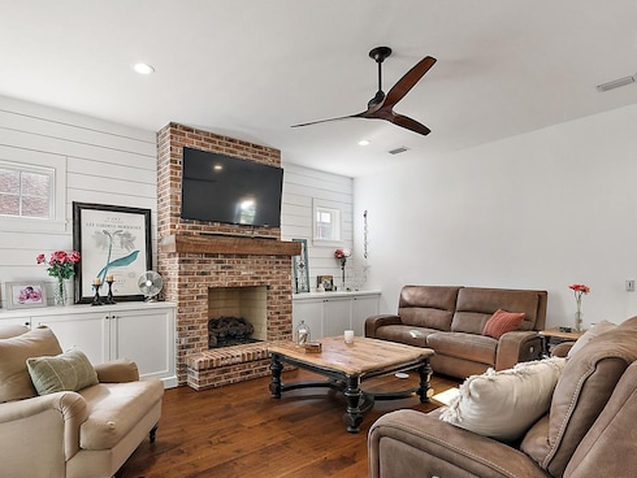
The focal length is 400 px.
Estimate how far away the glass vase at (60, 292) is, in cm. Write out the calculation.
Opposite edges: (60, 277), (60, 306)
Real size ≈ 26.1 cm
Apparent size = 306 − 277 = 29 px
Depth = focal length × real size / apparent size = 400 × 26.1 / 29 = 360.0 cm
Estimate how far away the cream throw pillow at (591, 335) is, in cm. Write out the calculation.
Opposite edges: (566, 357), (615, 323)
Real size ≈ 31.1 cm
Apparent size = √((615 − 566)² + (357 − 323)²) = 60 px
Depth = focal length × real size / apparent size = 400 × 31.1 / 60 = 207.3 cm
